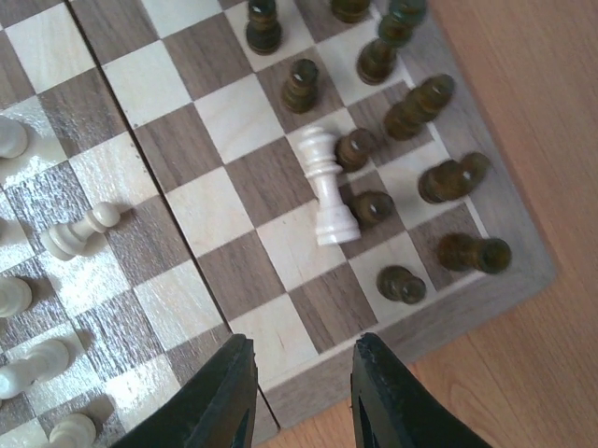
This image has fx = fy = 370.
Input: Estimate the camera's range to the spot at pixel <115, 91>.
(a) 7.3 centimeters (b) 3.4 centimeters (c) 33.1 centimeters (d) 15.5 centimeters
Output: d
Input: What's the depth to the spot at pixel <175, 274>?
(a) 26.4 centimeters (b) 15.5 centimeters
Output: b
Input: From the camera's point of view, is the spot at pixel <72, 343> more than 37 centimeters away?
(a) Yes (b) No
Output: b
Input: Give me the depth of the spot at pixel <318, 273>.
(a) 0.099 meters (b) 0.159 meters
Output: b
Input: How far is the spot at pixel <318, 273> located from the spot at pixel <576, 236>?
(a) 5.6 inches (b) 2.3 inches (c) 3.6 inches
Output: a
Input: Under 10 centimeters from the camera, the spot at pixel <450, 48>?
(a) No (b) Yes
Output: a
